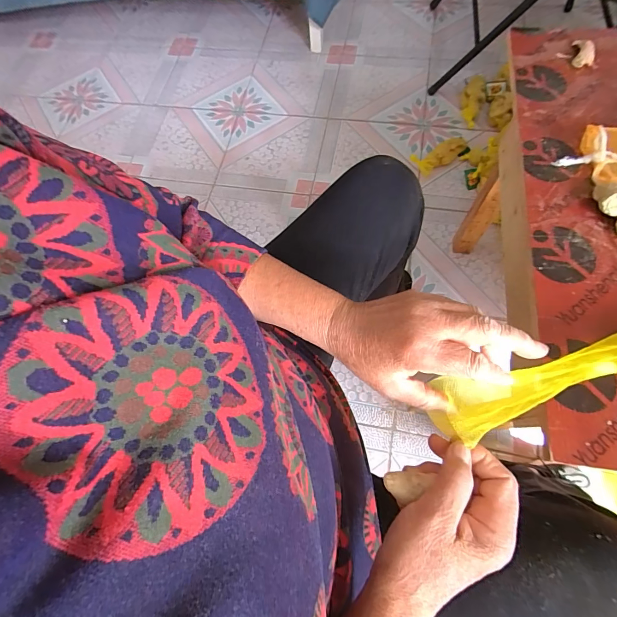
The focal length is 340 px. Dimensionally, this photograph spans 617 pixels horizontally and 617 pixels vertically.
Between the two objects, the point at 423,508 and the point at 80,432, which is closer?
the point at 80,432

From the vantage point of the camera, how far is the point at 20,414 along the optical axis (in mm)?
128

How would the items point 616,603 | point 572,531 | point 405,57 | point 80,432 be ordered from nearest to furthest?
point 80,432 → point 616,603 → point 572,531 → point 405,57

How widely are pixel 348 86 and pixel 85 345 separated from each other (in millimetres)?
1346

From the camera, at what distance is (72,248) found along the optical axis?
6.45 inches

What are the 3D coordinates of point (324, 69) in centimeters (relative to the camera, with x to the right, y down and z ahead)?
(5.7, -87.4, 126.1)

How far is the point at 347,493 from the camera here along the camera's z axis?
30.1 cm

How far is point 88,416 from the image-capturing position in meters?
0.145

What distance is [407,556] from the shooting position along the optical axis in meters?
0.219

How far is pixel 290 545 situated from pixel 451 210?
1.013 m

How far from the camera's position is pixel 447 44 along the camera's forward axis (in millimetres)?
1294

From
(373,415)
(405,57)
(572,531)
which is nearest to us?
(572,531)

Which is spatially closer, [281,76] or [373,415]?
[373,415]

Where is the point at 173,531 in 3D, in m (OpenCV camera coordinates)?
(-0.054, 0.090, 0.138)

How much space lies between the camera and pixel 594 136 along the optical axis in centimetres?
42.1

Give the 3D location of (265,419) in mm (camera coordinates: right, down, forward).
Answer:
(-24, 62, 193)

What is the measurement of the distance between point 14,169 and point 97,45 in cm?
178.9

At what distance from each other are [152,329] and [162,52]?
163.4 cm

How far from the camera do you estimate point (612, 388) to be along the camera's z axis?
338 mm

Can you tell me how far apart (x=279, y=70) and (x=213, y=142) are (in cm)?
39.6

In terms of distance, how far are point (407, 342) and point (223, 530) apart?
16.2 cm

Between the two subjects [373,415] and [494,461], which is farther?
[373,415]

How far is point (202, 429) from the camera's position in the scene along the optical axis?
0.516ft
